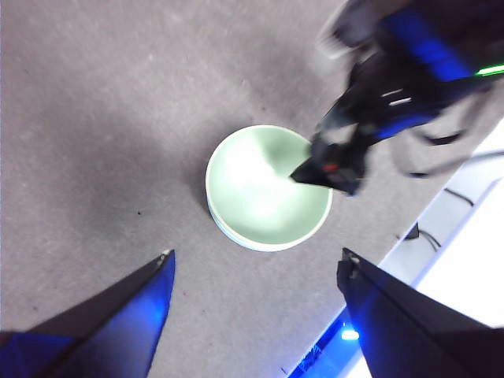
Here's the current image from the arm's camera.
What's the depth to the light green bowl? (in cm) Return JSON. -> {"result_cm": 45.7}
